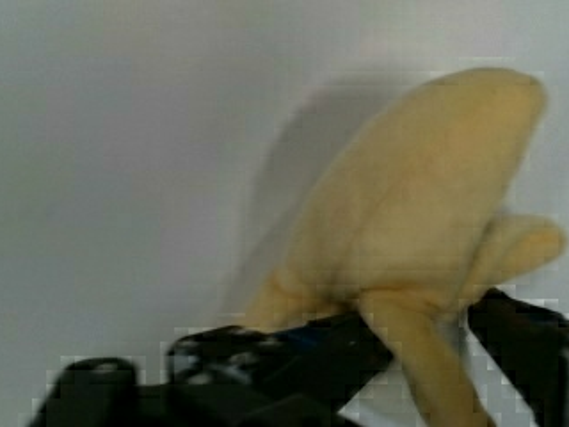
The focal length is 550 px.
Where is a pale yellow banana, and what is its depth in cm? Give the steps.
Location: (420, 214)
Edge pixels: (383, 341), (527, 75)
Size in the image = √((527 - 383)² + (341 - 75)²) = 302 px
Actual size ≈ 7.8 cm
Depth = focal length · actual size / size in the image = 550 · 7.8 / 302 = 14.2 cm
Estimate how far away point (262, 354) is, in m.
0.113
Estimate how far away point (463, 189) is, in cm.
13.9
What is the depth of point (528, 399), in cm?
14.1
